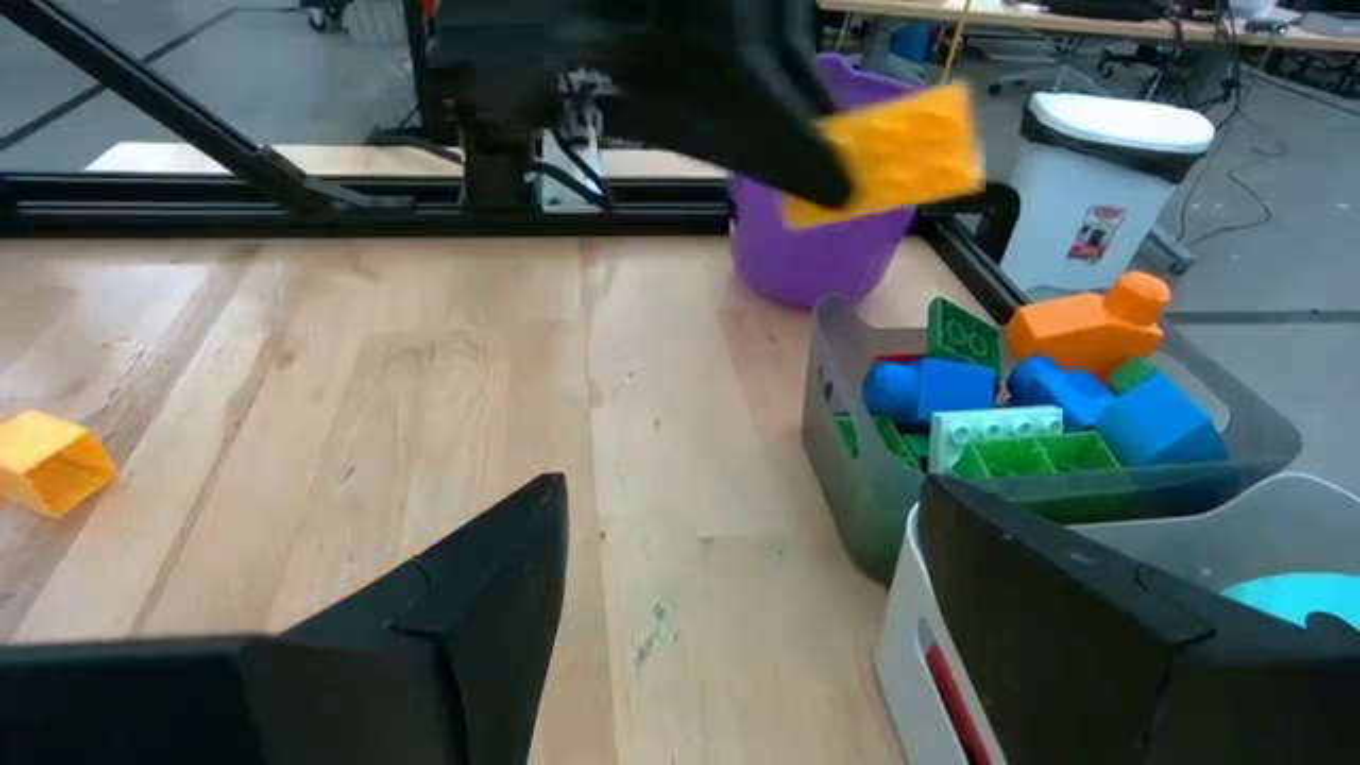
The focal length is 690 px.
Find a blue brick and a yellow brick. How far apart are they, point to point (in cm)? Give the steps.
Blue brick: at (1042, 383), depth: about 34.2 cm
Yellow brick: at (58, 468), depth: about 31.3 cm
Difference across the image: about 46.6 cm
Depth difference = 34.2 - 31.3 = 2.9 cm
Straight-line distance = sqrt(difference across the image^2 + depth difference^2) = sqrt(46.6^2 + 2.9^2) = 46.7 cm
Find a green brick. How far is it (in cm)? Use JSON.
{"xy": [961, 336], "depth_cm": 35.7}
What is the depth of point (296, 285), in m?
0.472
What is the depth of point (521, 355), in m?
0.430
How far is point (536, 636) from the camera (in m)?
0.089
